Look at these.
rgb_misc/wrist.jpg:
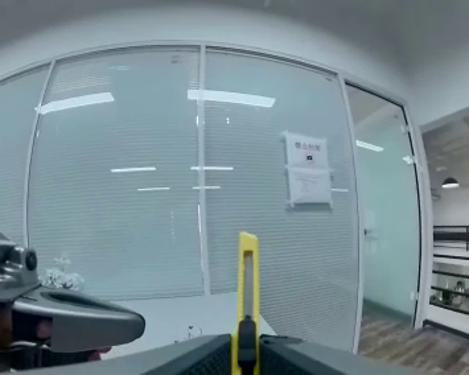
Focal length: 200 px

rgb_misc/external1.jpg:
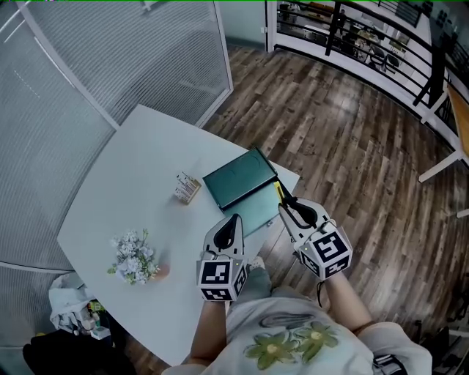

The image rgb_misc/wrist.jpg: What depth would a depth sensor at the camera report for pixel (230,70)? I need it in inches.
53.8 inches.
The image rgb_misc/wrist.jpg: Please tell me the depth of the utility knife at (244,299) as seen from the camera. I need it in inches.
4.2 inches.
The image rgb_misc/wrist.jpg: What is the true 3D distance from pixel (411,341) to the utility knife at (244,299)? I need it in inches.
92.1 inches.
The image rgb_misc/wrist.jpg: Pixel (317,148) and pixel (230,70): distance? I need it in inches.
31.8 inches.
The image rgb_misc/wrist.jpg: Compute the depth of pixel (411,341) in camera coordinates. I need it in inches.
43.4 inches.
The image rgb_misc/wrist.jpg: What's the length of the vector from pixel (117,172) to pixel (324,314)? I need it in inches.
63.7 inches.
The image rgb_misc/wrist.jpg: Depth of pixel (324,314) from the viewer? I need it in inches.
44.2 inches.
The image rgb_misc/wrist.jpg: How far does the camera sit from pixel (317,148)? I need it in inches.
53.5 inches.
